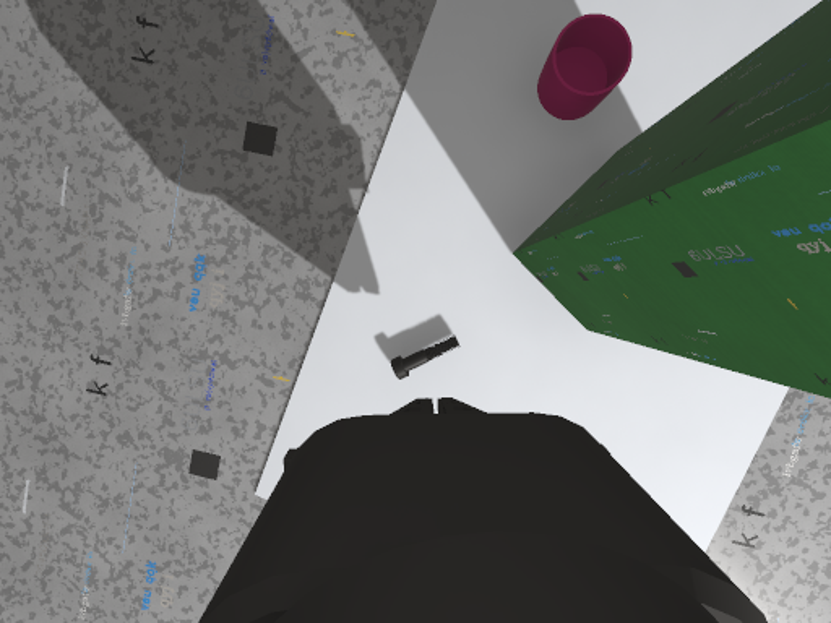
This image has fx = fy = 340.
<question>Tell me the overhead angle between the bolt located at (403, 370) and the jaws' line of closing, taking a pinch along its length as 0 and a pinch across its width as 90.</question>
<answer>Around 26 deg</answer>
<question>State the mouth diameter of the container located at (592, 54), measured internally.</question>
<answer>Around 33mm</answer>
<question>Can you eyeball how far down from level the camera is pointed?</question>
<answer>Around 85 deg</answer>
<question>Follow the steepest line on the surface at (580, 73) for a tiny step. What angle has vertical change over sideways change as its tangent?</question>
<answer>Around 0 deg</answer>
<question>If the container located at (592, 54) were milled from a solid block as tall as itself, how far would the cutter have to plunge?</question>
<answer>Around 19mm</answer>
